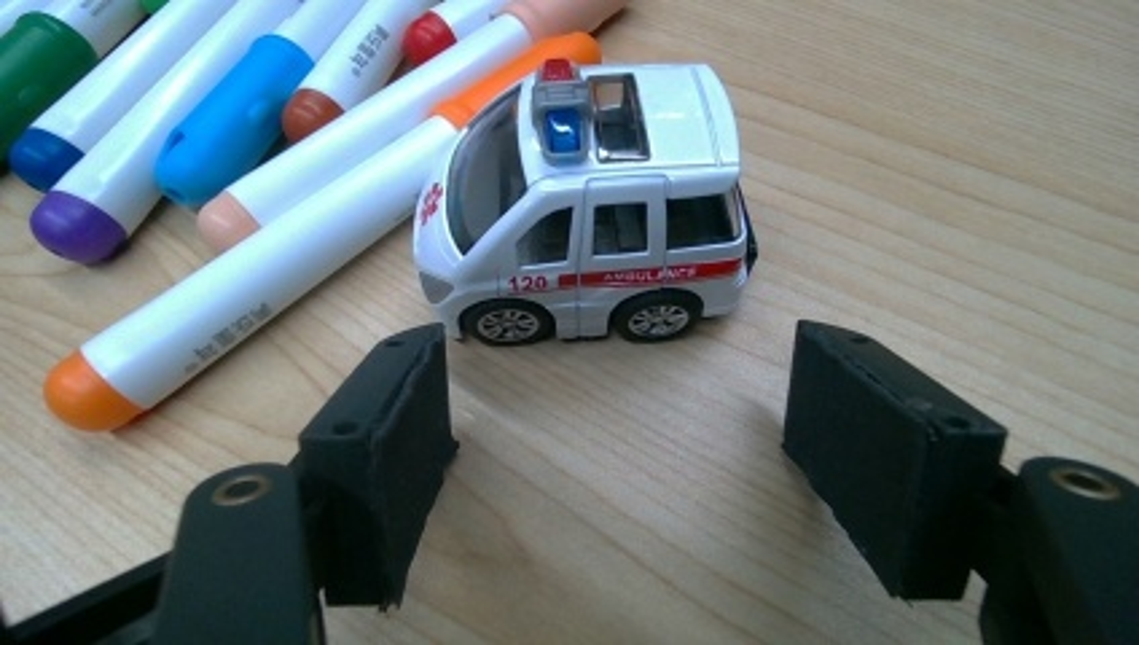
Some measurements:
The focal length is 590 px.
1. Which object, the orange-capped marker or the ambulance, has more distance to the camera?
The orange-capped marker.
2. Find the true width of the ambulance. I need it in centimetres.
Around 5.8cm.
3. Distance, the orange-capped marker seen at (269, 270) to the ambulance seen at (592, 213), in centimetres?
Around 6.9cm.
